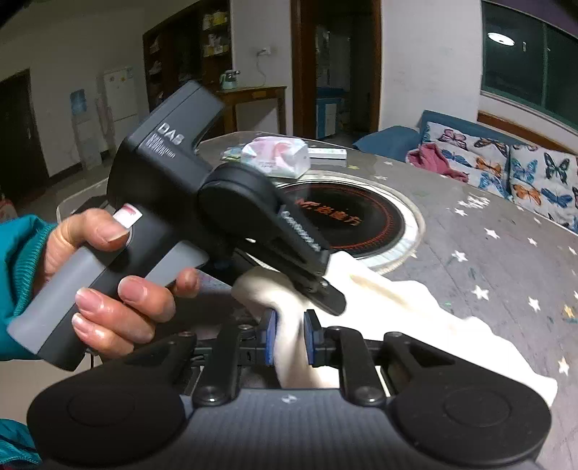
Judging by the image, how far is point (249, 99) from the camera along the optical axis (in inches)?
78.90

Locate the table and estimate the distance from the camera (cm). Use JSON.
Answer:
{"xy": [487, 231], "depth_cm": 35.6}

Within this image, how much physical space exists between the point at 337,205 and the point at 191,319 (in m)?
0.288

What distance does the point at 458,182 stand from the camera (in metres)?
0.523

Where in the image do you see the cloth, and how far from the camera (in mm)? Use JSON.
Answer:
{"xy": [397, 303], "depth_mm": 218}

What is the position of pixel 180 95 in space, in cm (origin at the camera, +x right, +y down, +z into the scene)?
(-6.4, -9.1, 12.9)

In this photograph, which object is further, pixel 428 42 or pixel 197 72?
pixel 197 72

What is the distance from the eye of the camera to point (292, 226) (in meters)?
0.142

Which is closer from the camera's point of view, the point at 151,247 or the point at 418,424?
the point at 418,424

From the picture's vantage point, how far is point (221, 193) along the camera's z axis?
124 mm

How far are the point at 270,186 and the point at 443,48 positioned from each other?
2.144 m

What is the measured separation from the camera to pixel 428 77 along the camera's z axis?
1.483 m

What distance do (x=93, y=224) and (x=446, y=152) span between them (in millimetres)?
1837

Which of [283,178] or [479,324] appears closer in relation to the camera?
[479,324]

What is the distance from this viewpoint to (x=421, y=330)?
197mm

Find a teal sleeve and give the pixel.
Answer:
[18, 260]

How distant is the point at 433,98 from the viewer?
5.090ft

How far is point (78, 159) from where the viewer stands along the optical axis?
301.4 cm

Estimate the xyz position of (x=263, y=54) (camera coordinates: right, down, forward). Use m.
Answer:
(-0.258, -1.965, 2.165)

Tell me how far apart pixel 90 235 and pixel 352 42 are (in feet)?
13.747
